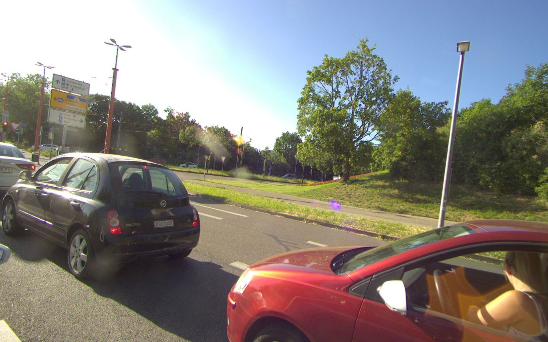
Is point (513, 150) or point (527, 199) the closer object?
point (527, 199)

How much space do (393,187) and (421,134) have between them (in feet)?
13.7

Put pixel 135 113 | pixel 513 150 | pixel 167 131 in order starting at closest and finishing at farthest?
pixel 513 150
pixel 135 113
pixel 167 131

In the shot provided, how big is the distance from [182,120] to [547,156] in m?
72.0

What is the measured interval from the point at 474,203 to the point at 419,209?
3.18 meters

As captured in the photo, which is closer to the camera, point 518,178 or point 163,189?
point 163,189

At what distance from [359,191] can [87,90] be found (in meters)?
21.5

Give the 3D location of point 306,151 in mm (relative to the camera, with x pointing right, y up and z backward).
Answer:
(2448, 2086, -22229)

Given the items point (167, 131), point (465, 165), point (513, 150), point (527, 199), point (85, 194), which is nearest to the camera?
point (85, 194)

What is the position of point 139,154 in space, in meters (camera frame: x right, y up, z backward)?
(-33.18, 5.57, -68.67)

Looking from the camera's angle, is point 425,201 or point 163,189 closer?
point 163,189

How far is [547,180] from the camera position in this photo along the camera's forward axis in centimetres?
1535

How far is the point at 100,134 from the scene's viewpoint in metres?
62.2

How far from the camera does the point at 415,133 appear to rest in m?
19.9

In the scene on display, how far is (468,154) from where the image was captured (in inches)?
729

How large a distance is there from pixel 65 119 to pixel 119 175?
2126 centimetres

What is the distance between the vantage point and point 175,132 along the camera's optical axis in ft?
248

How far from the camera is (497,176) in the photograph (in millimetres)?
16773

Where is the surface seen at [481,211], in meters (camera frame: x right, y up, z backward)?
(10.98, -1.70, -15.01)

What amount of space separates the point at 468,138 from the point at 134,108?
230ft

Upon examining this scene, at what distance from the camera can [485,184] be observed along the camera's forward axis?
17132 mm

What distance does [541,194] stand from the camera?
49.2 ft

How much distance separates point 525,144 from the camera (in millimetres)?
16423
